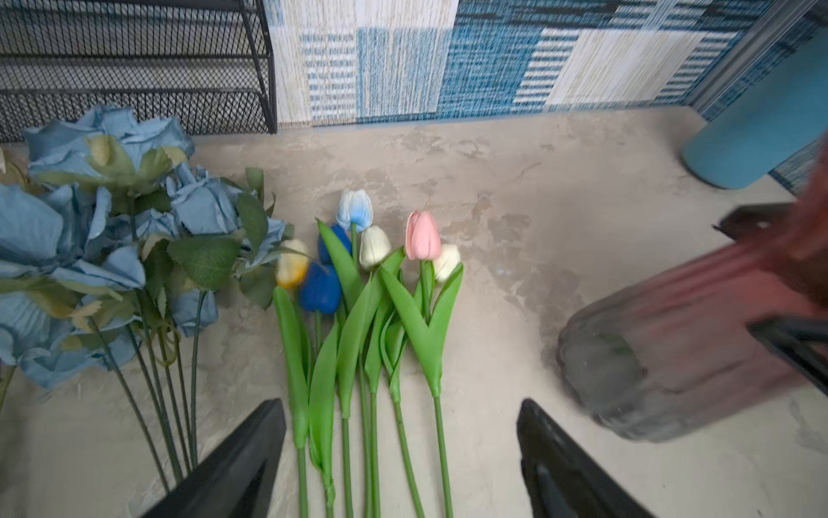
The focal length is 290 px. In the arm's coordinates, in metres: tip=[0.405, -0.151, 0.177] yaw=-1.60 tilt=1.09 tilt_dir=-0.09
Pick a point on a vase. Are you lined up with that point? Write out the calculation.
Vase: pixel (672, 358)
Where the gripper would land if lowered straight down: (372, 449)
Error right in the image ≈ 0.177 m
Error up in the image ≈ 0.037 m
Image right, in the arm's axes = (cos(yaw), sin(yaw)) = (cos(-1.60), sin(-1.60)) = (-0.029, -1.000)
Image up, in the arm's axes = (-sin(yaw), cos(yaw)) = (1.000, -0.029)
Move = error right × image right + error up × image up = 0.177 × (-0.029, -1.000) + 0.037 × (1.000, -0.029) = (0.032, -0.178) m
Target = tip + move = (0.405, -0.151) + (0.032, -0.178) = (0.437, -0.329) m
Length of the move = √(0.032² + (-0.178)²) = 0.181 m
Lined up (within 0.02 m)? 0.181 ≥ 0.02, so no
